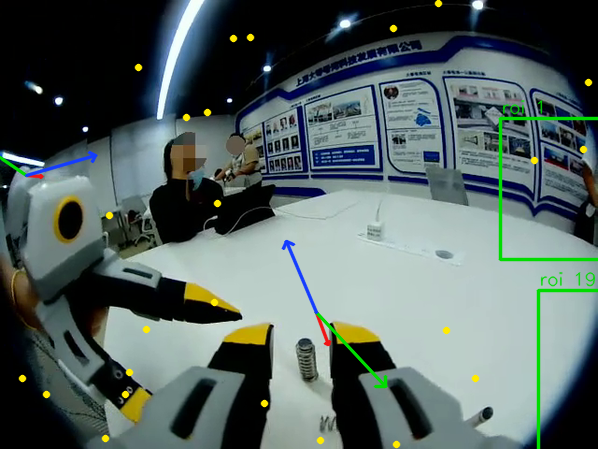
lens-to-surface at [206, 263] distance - 40.7 centimetres
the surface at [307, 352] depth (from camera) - 13.3 centimetres
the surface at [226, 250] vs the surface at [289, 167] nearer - the surface at [226, 250]
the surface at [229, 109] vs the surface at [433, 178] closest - the surface at [433, 178]
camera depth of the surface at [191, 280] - 34.1 centimetres
